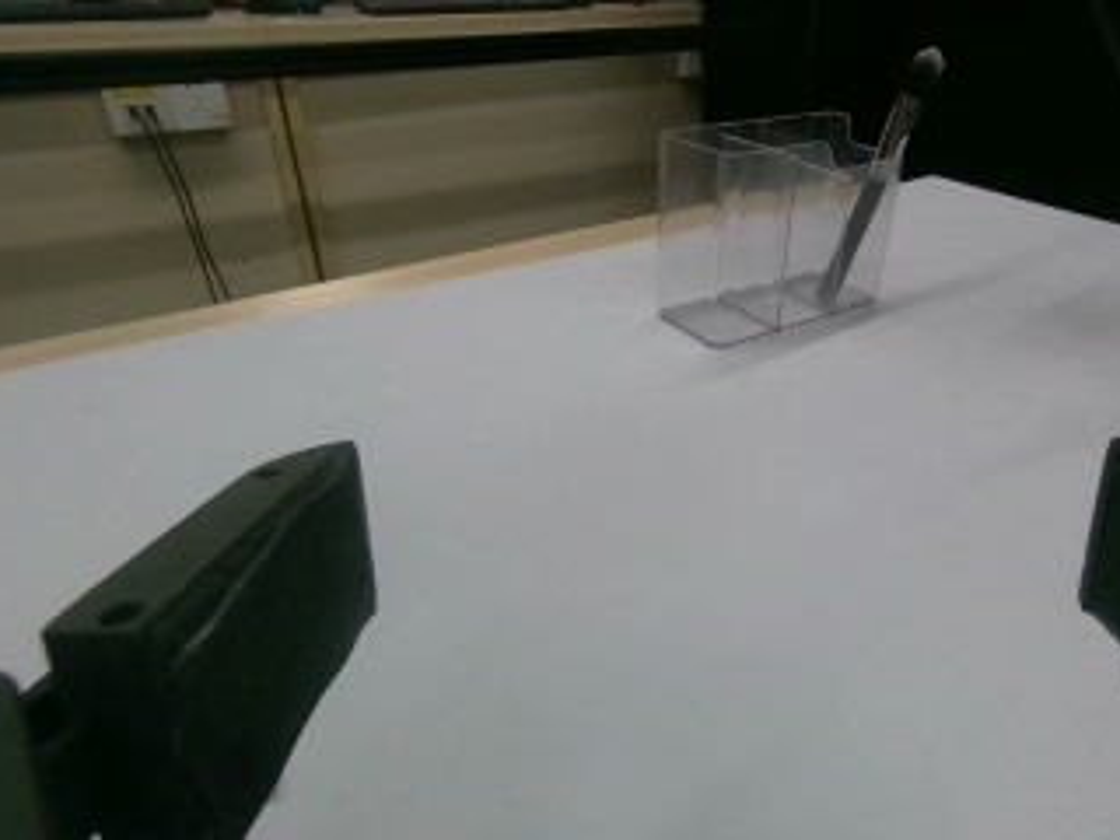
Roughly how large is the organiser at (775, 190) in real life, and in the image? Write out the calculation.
Physical size: about 11.9 cm
Opposite edges: (778, 120), (778, 327)
Size in the image = 327 - 120 = 207 px
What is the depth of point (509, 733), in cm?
20.3
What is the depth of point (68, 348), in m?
0.438
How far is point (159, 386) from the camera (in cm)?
35.9
